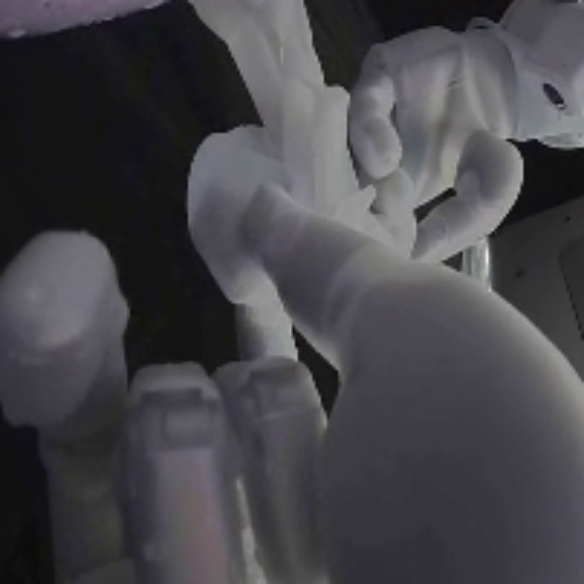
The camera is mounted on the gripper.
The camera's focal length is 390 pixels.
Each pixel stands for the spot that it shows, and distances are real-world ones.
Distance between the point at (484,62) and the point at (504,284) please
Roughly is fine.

306 cm

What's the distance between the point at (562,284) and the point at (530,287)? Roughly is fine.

26 cm

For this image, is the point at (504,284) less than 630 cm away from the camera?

yes

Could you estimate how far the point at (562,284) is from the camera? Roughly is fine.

244 cm

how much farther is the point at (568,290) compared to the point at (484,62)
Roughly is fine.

217 cm

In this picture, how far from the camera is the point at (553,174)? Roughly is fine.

295 cm

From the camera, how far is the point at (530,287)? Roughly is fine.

264 cm

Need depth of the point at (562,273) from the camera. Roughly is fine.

250 cm

